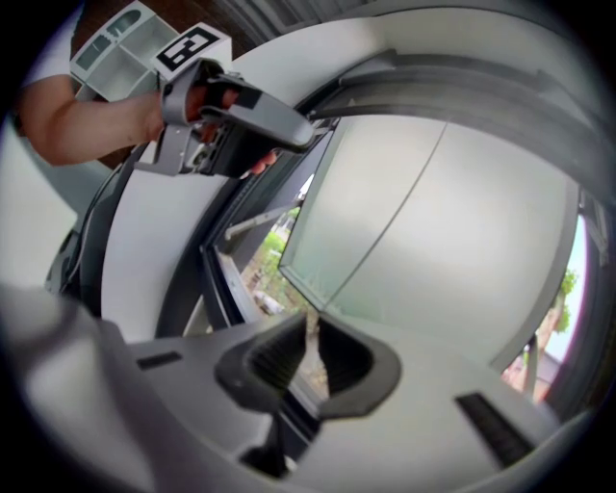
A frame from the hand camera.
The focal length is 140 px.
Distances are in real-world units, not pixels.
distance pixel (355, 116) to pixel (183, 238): 0.779 m
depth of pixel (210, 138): 0.110 m
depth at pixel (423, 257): 0.316 m
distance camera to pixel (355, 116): 0.465 m
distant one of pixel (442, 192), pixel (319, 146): pixel (319, 146)
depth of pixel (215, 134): 0.111 m
